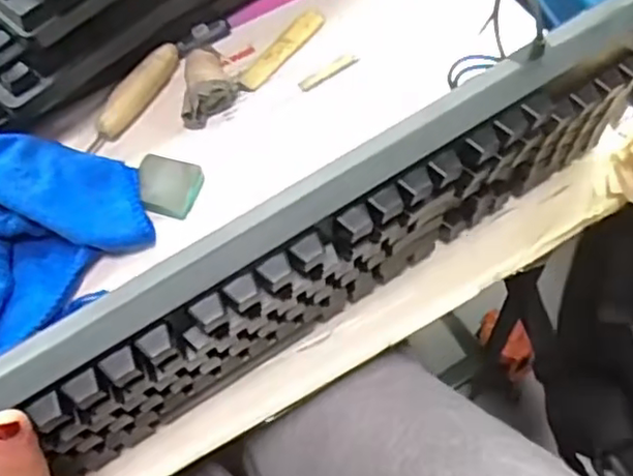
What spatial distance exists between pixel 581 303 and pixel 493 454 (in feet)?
0.702

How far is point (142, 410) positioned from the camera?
37.4cm

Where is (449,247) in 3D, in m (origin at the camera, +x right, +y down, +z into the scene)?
(0.093, 0.007, 0.474)

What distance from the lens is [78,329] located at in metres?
0.322

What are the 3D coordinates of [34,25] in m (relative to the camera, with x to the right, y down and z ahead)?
(-0.190, -0.143, 0.460)

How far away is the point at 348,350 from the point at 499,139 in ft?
0.558

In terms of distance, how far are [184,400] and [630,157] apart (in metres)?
0.333

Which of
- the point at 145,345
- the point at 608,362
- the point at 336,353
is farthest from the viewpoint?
the point at 608,362

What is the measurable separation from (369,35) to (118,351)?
0.357 m

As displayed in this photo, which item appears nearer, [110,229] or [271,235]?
[271,235]

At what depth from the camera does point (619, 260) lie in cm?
54.9

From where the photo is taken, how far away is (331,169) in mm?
352

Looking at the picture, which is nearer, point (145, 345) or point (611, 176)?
point (145, 345)

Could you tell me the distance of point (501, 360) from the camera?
972 millimetres

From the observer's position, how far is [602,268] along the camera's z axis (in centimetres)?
56.2

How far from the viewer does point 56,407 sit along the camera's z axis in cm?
31.2

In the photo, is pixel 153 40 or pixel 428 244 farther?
pixel 153 40

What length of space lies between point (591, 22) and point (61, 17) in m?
0.343

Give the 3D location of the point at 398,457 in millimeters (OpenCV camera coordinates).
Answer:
(53, 141, 438)

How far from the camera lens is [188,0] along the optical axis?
0.537m

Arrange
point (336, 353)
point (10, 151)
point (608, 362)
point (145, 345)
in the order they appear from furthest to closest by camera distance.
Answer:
point (608, 362)
point (10, 151)
point (336, 353)
point (145, 345)

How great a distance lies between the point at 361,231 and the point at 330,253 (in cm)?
2.5

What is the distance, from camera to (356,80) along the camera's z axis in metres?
0.546
